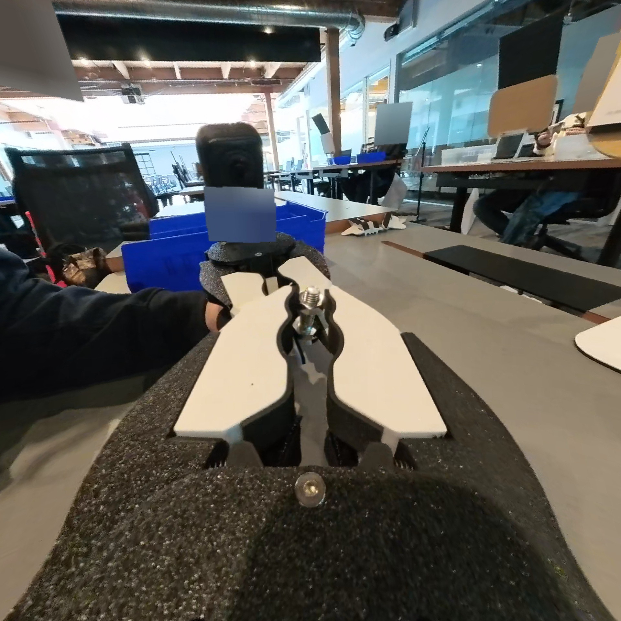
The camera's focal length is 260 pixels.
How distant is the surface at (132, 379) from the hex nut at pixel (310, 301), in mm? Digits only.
226
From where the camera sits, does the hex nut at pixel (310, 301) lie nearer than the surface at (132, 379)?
Yes.
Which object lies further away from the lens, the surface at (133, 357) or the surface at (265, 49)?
surface at (265, 49)
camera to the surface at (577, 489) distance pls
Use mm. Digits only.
142
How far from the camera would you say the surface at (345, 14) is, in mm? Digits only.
3846
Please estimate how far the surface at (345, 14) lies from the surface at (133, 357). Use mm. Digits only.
5739
